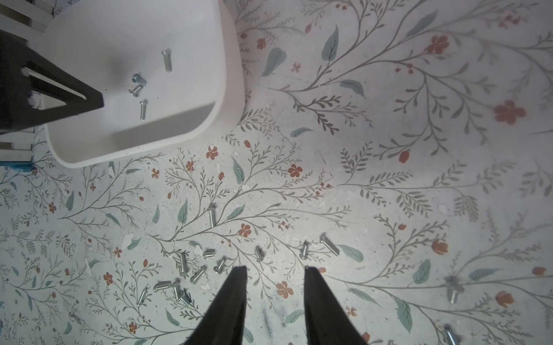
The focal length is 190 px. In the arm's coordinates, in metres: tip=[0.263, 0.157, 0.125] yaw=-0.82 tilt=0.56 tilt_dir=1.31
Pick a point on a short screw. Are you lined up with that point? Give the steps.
Short screw: pixel (306, 245)
Going straight down, the gripper lands at: (309, 220)
Offset right in the picture ≈ -0.003 m
Offset up in the picture ≈ -0.023 m
Picture right, in the arm's axes = (cos(yaw), sin(yaw)) = (cos(-0.82), sin(-0.82)) = (0.682, -0.731)
Picture up, in the arm's axes = (-sin(yaw), cos(yaw)) = (0.731, 0.682)
Move = offset right × picture right + offset up × picture up = -0.003 × (0.682, -0.731) + (-0.023) × (0.731, 0.682) = (-0.019, -0.013) m
Goal = tip + move = (0.263, 0.157) + (-0.019, -0.013) = (0.244, 0.144) m
Distance to move = √((-0.019)² + (-0.013)²) = 0.023 m
Lined up (within 0.02 m)? 0.023 ≥ 0.02, so no
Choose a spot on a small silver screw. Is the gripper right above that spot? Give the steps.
Small silver screw: pixel (166, 53)
Going straight down, the gripper lands at: (309, 220)
Offset right in the picture ≈ -0.179 m
Offset up in the picture ≈ 0.188 m
Picture right, in the arm's axes = (cos(yaw), sin(yaw)) = (cos(-0.82), sin(-0.82)) = (0.682, -0.731)
Picture up, in the arm's axes = (-sin(yaw), cos(yaw)) = (0.731, 0.682)
Move = offset right × picture right + offset up × picture up = -0.179 × (0.682, -0.731) + 0.188 × (0.731, 0.682) = (0.015, 0.259) m
Goal = tip + move = (0.263, 0.157) + (0.015, 0.259) = (0.278, 0.416) m
Distance to move = √(0.015² + 0.259²) = 0.259 m
Lined up (within 0.02 m)? 0.259 ≥ 0.02, so no
